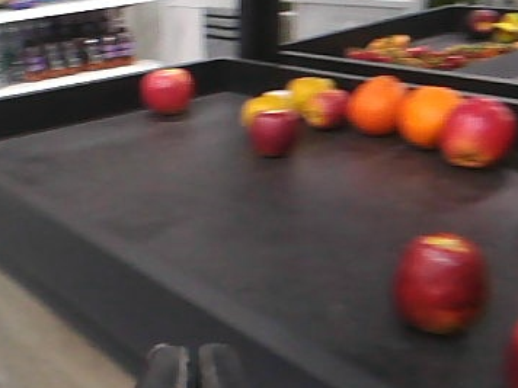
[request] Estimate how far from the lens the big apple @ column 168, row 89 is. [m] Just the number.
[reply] 1.354
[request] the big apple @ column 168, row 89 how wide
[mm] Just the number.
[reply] 104
